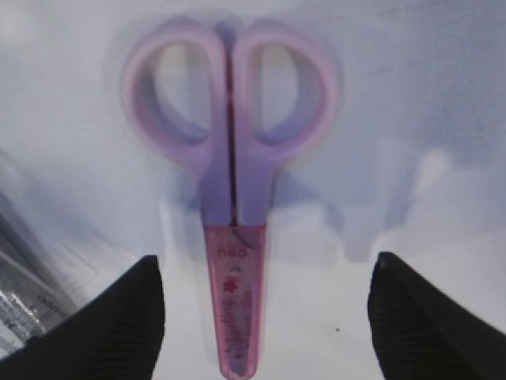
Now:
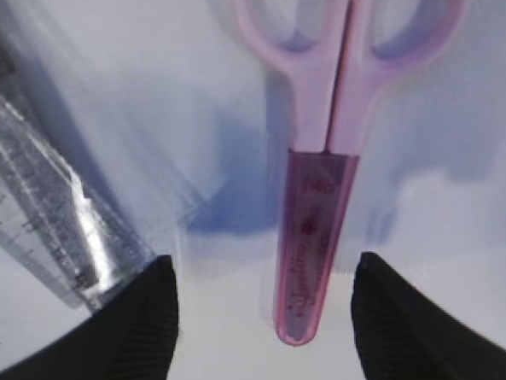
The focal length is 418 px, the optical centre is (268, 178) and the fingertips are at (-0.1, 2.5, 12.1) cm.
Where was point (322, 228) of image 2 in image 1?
[244, 285]
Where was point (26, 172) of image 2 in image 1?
out of view
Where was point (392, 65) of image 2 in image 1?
[280, 149]
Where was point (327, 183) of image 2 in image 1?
[239, 249]
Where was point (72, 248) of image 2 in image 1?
[20, 319]
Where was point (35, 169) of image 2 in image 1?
out of view
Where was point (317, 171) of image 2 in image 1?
[228, 240]
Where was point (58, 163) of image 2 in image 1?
[9, 252]
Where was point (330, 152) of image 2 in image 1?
[238, 224]
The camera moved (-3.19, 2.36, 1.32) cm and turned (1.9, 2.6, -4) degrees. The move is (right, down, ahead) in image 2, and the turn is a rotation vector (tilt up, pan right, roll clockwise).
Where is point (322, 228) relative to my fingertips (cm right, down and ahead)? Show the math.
Match in image 1: (244, 285)
Lens distortion: small
Without the rotation = (244, 285) rotated by (-1.9, -2.6, 4) degrees = (217, 298)
Disparity in x = 217 − 322 = -105 px
Pixels from centre = 217 − 268 = -51 px
Depth = (focal length × move right − pixels from centre × move ahead) / disparity = (418 × (-3.19) − (-51) × 1.32) / (-105) = (-1333.42 − (-67.32)) / (-105) = -1266.1 / (-105) = 12.1 cm
Right of the camera = (x − centre x) × depth / focal length = (322 − 268) × 12.1 / 418 = 1.6 cm
Down from the camera = (y − centre y) × depth / focal length = (228 − 178) × 12.1 / 418 = 1.4 cm
Offset = (right, down, depth) − fingertips = (1.6, 1.4, 12.1) − (-0.1, 2.5, 12.1) = (1.7, -1.1, 0.0) cm
Between the fingers? maybe
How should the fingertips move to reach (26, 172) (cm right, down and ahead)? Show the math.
Match in image 1: out of view, so can't triangulate
Estimated depth ≈ 10.3 cm
Right of the camera = (x − centre x) × depth / focal length = (26 − 268) × 10.3 / 418 = -6.0 cm
Down from the camera = (y − centre y) × depth / focal length = (172 − 178) × 10.3 / 418 = -0.1 cm
Offset = (right, down, depth) − fingertips = (-6.0, -0.1, 10.3) − (-0.1, 2.5, 12.1) = (-5.9, -2.6, -1.8) cm
Between the fingers? no
